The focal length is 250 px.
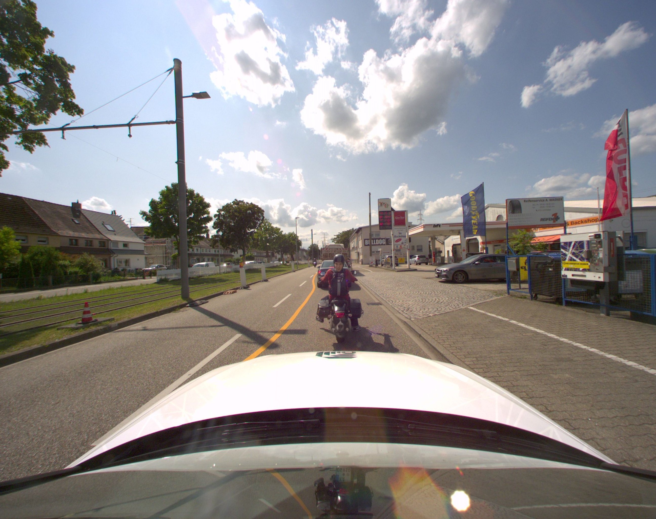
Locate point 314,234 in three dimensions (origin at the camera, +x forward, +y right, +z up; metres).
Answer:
(70.16, -5.02, 6.61)

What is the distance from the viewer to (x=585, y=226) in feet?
71.9

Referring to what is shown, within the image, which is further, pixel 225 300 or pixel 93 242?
pixel 93 242

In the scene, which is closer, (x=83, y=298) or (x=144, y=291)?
(x=83, y=298)

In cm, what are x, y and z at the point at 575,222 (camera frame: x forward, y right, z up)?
(2277, 2257, 320)

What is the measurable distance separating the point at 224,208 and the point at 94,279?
19.4m

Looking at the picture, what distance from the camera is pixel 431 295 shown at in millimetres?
8863

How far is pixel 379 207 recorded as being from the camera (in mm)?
25378

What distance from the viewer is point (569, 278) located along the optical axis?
5770 millimetres

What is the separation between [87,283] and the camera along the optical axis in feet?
75.8

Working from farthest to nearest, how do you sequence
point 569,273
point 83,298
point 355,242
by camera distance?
point 355,242, point 83,298, point 569,273

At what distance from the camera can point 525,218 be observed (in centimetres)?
823

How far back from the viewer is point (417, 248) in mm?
59562

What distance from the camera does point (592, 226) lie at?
2137cm

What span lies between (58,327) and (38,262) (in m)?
24.3

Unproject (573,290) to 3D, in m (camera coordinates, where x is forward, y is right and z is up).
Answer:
(6.00, 5.89, -0.79)

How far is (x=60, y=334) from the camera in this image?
5.45 m

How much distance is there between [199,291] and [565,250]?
49.9ft

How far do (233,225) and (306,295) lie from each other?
32.6 meters

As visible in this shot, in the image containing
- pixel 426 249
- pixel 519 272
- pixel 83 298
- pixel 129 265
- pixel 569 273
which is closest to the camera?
pixel 569 273

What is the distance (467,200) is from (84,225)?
48.3 m

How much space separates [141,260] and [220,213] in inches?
642

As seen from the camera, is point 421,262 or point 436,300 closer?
point 436,300
